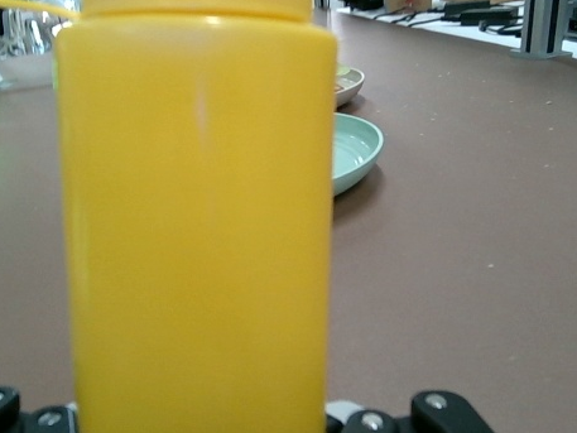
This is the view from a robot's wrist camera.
The distance from the camera to the spot at pixel (251,340) comes out to 8cm.
Relative to the camera, the spot at pixel (59,58) sits at a depth of 7cm.
From the viewpoint of this photo, the spot at pixel (140,263) is 7cm away.
The camera depth at the spot at pixel (72,66) is 7cm.
